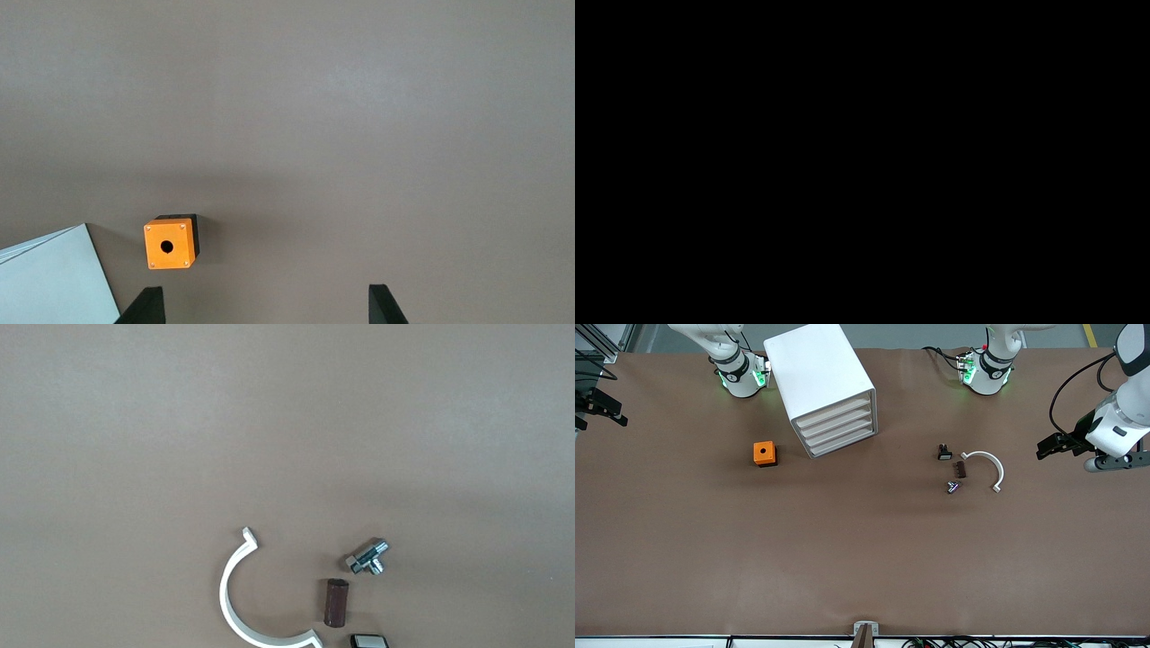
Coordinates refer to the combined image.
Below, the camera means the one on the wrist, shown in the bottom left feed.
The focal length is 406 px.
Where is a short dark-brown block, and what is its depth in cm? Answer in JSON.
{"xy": [334, 603], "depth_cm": 54.3}
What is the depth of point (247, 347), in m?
0.497
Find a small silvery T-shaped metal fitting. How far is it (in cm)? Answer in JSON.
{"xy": [369, 558], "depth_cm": 53.9}
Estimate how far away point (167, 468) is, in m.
0.526
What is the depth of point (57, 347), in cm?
49.2
